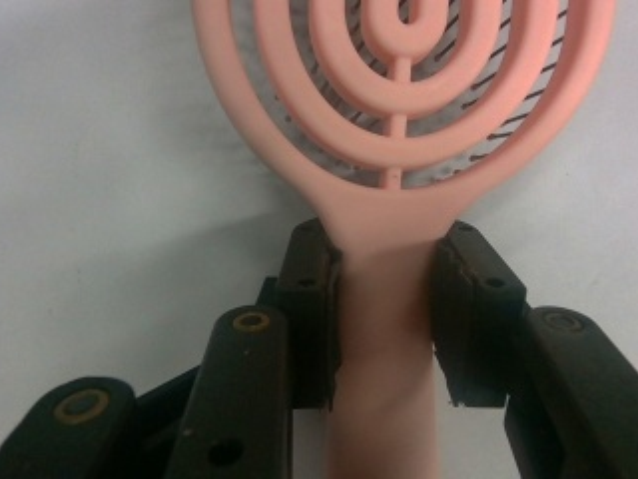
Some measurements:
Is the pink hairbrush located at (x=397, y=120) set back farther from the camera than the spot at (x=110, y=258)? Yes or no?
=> No.
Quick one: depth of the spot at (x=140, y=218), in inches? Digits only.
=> 4.2
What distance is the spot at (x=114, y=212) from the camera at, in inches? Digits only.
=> 4.2
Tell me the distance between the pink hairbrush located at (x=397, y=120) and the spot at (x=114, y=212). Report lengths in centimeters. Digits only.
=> 7.2
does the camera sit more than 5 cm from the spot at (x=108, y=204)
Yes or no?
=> Yes.
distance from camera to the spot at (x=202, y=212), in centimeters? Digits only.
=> 10.7
